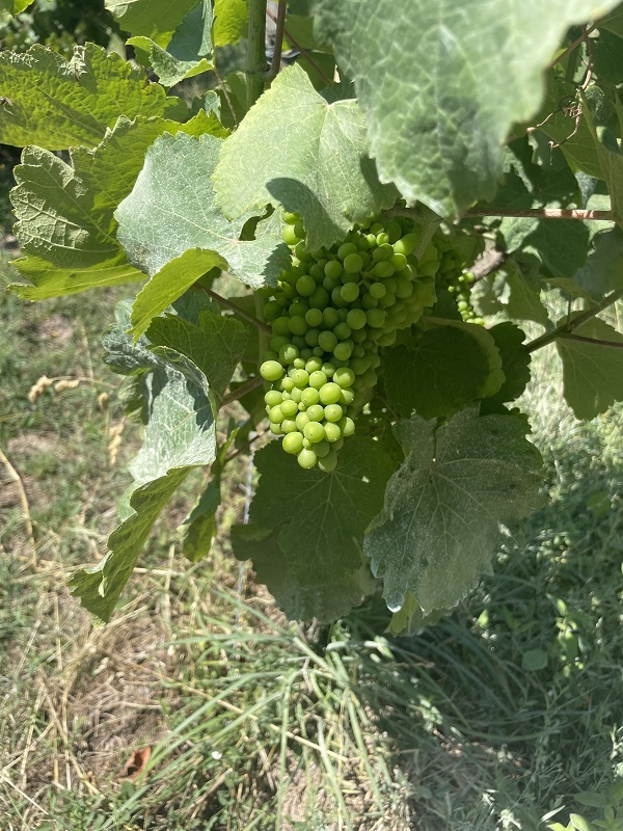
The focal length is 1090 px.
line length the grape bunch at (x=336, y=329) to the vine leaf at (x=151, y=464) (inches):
6.6
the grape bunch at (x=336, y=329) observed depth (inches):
20.4
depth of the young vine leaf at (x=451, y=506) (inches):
24.2
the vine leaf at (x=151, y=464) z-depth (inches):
24.8
